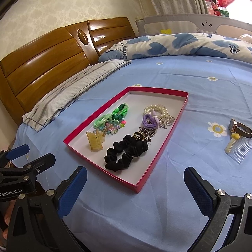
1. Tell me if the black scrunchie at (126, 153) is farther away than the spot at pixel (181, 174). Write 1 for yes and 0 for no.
1
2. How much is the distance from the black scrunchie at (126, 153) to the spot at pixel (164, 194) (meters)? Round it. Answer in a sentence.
The black scrunchie at (126, 153) and the spot at pixel (164, 194) are 0.09 m apart.
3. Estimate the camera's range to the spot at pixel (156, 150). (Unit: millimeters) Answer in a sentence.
The range from the camera to the spot at pixel (156, 150) is 207 mm.
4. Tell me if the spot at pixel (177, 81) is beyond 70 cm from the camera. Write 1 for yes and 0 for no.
0
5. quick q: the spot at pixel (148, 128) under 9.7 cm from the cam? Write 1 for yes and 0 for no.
0
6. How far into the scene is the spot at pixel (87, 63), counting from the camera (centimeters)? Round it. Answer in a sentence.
In this image, the depth of the spot at pixel (87, 63) is roughly 96 cm.
